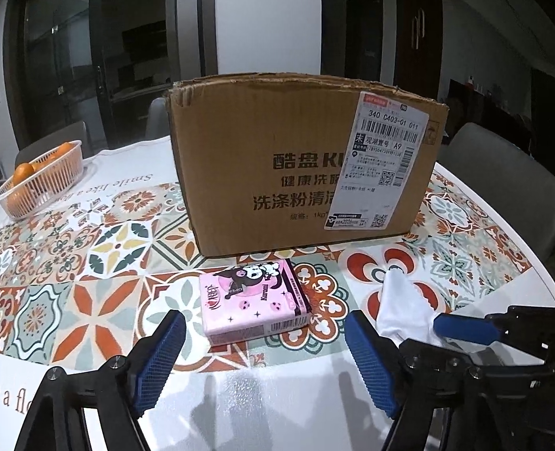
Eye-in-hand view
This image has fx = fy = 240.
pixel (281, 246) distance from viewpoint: 8.8 inches
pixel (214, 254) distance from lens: 8.4 inches
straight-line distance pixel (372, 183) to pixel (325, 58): 150.2 inches
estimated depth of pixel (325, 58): 118.4 inches
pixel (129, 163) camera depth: 17.1 inches
